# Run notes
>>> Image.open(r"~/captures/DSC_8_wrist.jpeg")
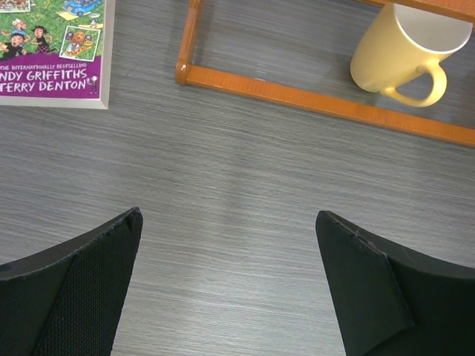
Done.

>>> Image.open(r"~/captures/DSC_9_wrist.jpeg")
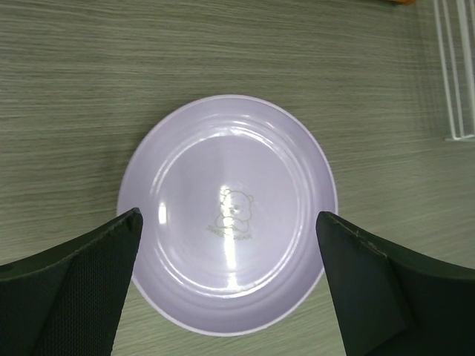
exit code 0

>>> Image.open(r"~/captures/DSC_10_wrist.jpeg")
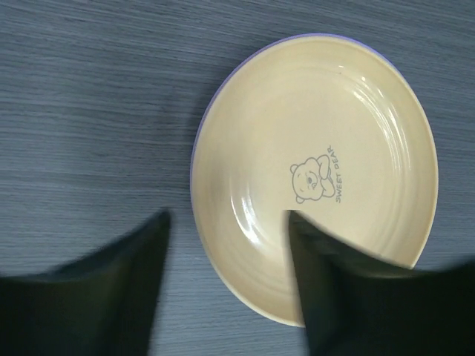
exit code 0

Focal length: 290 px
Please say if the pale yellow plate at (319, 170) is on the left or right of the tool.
Right.
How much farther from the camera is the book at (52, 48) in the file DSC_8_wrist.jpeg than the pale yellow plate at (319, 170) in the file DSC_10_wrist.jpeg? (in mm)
91 mm.
